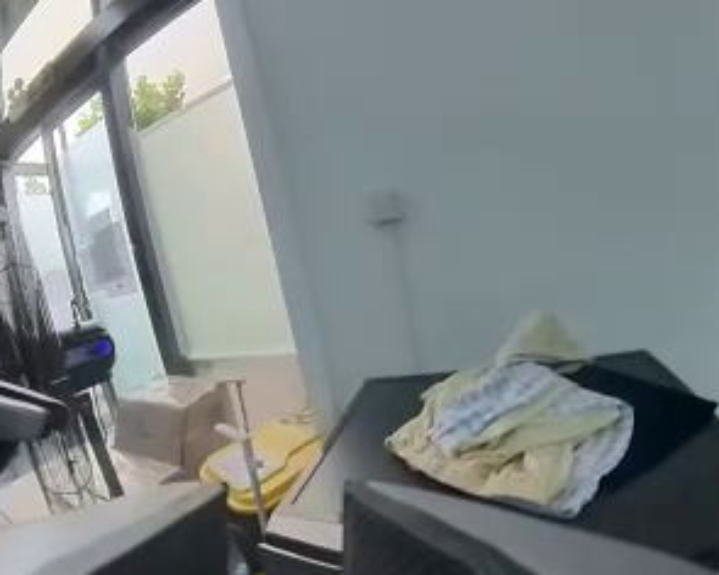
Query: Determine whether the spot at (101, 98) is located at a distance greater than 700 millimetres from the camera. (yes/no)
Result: yes
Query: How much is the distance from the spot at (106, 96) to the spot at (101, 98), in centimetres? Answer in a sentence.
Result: The distance from the spot at (106, 96) to the spot at (101, 98) is 5 centimetres.
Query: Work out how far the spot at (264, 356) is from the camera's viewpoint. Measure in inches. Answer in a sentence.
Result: Along the camera's viewing axis, the spot at (264, 356) is 66 inches out.
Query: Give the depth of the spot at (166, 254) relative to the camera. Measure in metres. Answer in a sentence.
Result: The estimated depth of the spot at (166, 254) from the camera is 1.77 metres.
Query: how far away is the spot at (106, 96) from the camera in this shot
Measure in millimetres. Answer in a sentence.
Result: The distance from the camera to the spot at (106, 96) is 1625 millimetres.
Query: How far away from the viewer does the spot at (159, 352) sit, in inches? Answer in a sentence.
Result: Measured from the camera, the spot at (159, 352) is 72 inches away.
